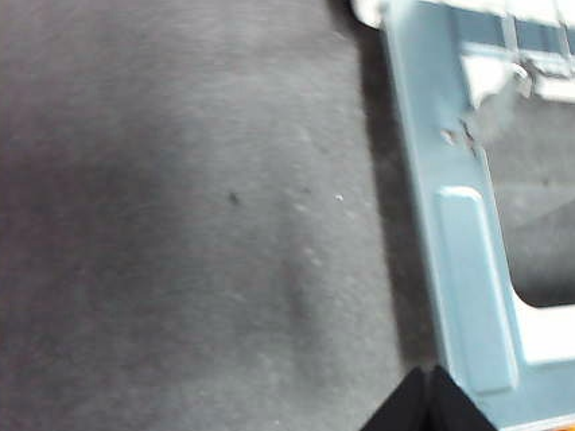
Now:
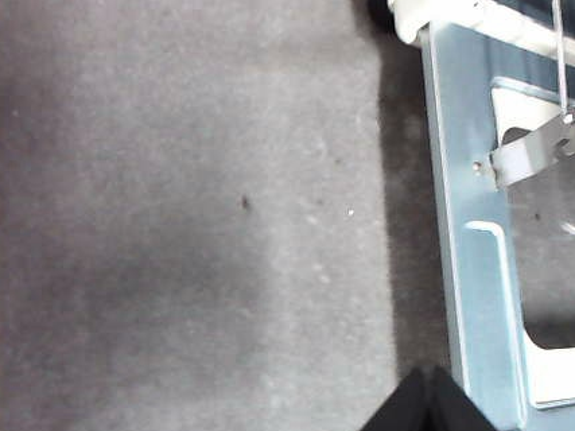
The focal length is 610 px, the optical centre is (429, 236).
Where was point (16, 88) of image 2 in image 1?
[15, 117]
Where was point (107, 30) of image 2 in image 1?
[92, 57]
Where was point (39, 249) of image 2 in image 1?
[43, 254]
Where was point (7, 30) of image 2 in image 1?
[4, 69]
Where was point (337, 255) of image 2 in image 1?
[328, 238]
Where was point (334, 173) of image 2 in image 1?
[320, 161]
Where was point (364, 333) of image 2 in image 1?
[361, 310]
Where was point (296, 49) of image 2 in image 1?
[274, 51]
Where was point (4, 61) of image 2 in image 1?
[3, 96]
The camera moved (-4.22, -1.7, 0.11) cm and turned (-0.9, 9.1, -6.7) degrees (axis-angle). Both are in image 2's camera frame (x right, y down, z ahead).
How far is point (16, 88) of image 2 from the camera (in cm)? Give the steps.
Match in image 1: (15, 117)
Lens distortion: small
With the camera's turn undone = (15, 117) rotated by (0.9, -9.1, 6.7) degrees = (-126, 30)
Disparity in x = -126 - 16 = -142 px
Pixels from centre = -126 - 429 = -555 px
Depth = (focal length * move right - pixels from centre * move ahead) / disparity = (610 * (-4.22) - (-555) * 0.11) / (-142) = (-2574.2 - (-61.05)) / (-142) = -2513.15 / (-142) = 17.7 cm
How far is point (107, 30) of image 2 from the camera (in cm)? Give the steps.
Match in image 1: (92, 57)
Lens distortion: small
With the camera's turn undone = (92, 57) rotated by (0.9, -9.1, 6.7) degrees = (-22, -22)
Disparity in x = -22 - 107 = -129 px
Pixels from centre = -22 - 429 = -451 px
Depth = (focal length * move right - pixels from centre * move ahead) / disparity = (610 * (-4.22) - (-451) * 0.11) / (-129) = (-2574.2 - (-49.61)) / (-129) = -2524.59 / (-129) = 19.6 cm
